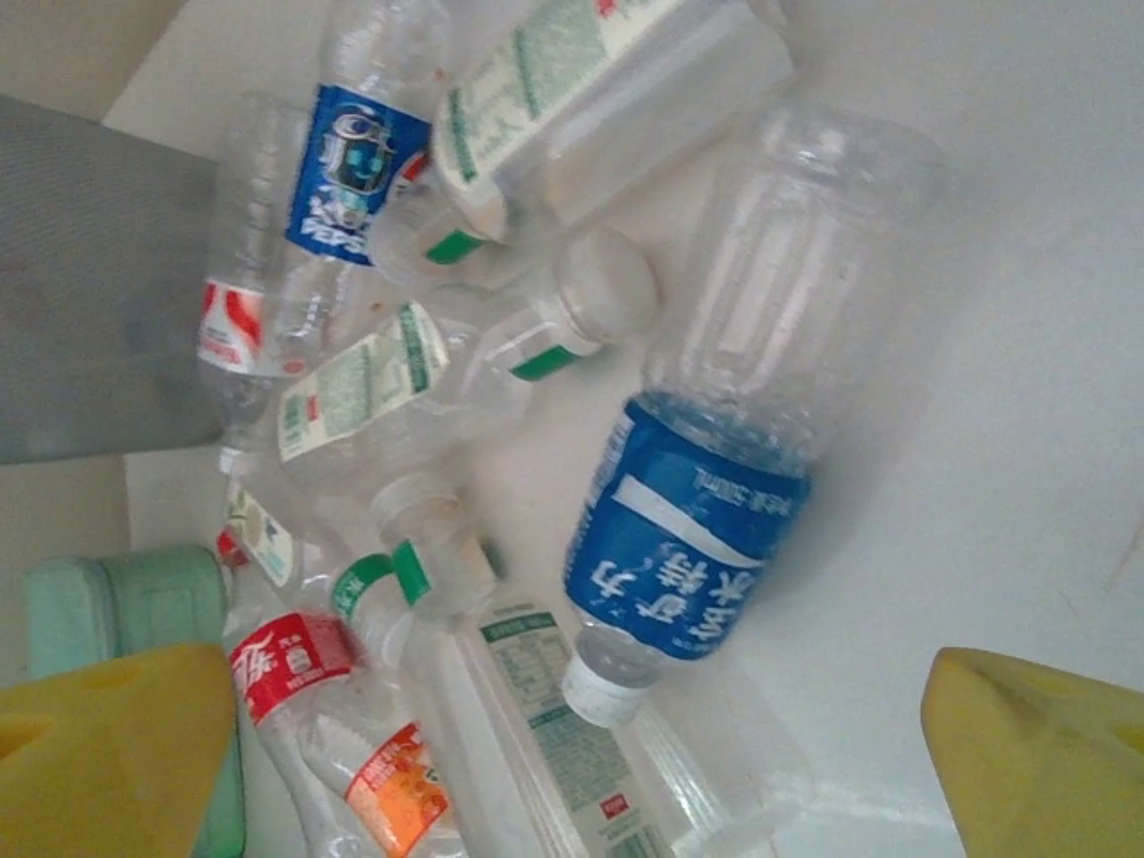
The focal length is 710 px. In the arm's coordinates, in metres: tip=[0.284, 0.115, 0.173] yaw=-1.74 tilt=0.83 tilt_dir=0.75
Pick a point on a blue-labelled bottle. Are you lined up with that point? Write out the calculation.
Blue-labelled bottle: at (699, 538)
Spot straight below the gripper: (916, 538)
Offset right in the image: about -0.044 m
Offset up in the image: about 0.003 m
Image right, in the arm's axes = (cos(yaw), sin(yaw)) = (cos(-1.74), sin(-1.74)) = (-0.168, -0.986)
Image up, in the arm's axes = (-sin(yaw), cos(yaw)) = (0.986, -0.168)
Move = offset right * image right + offset up * image up = -0.044 * (-0.168, -0.986) + 0.003 * (0.986, -0.168) = (0.010, 0.043) m
Goal = tip + move = (0.284, 0.115) + (0.010, 0.043) = (0.294, 0.158) m
Distance to move = sqrt(0.010^2 + 0.043^2) = 0.044 m
Lined up (within 0.02 m)? 0.044 >= 0.02, so no
